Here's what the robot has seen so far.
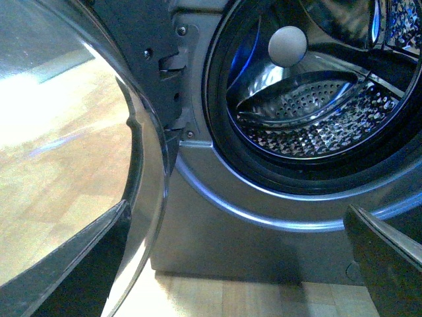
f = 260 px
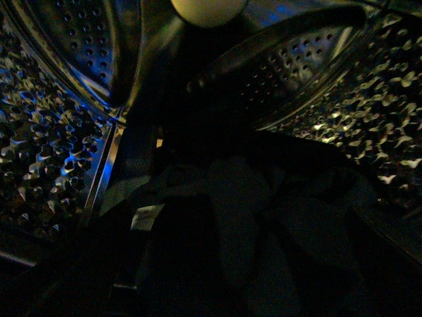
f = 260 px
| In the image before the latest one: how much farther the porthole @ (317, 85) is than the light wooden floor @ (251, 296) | 7.5 inches. |
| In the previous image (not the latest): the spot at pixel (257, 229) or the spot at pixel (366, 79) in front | The spot at pixel (257, 229). |
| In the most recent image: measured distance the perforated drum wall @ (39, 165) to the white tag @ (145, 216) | 6.1 inches. |
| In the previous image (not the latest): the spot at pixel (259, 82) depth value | 31.5 inches. |
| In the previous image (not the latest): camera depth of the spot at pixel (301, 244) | 21.4 inches. |
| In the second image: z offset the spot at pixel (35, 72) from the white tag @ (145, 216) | 4.6 inches. |
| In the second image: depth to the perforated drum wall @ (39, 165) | 11.3 inches. |
